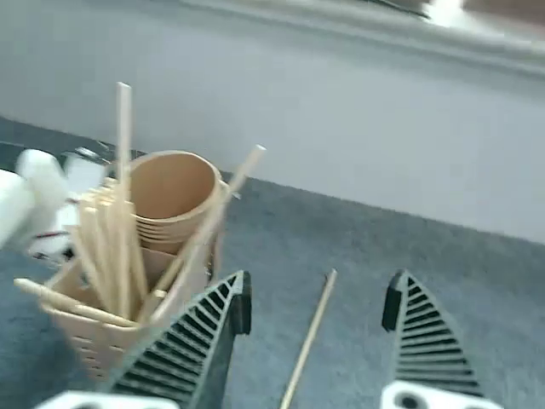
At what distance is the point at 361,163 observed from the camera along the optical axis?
1.774ft

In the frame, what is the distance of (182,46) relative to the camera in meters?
0.497

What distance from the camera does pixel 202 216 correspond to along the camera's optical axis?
0.287 m

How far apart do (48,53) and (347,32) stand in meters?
0.434

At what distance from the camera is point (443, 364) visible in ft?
0.275

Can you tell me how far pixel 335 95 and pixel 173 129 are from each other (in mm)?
255

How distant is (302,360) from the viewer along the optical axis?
38.0 cm

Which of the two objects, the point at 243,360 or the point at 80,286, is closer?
the point at 80,286

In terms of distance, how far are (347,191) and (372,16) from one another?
0.252 meters

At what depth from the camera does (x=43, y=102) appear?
61.8cm

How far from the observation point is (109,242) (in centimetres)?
25.7

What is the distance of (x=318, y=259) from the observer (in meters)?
0.487

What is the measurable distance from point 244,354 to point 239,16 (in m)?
0.377

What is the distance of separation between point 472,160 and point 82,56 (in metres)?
0.552

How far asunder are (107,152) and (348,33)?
0.419m

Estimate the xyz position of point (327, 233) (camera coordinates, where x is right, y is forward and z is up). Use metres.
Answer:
(0.062, 0.524, -0.039)

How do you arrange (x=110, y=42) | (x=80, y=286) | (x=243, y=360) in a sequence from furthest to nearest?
(x=110, y=42) → (x=243, y=360) → (x=80, y=286)

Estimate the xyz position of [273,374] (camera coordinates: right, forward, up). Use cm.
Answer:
(-0.8, 36.9, -16.2)

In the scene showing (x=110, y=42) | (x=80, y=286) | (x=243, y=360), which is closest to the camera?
(x=80, y=286)

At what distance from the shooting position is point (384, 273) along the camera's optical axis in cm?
47.8

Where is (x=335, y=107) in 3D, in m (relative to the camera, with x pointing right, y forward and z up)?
(0.069, 0.498, 0.126)

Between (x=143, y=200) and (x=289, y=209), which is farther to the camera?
(x=289, y=209)

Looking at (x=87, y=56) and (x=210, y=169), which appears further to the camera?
(x=87, y=56)
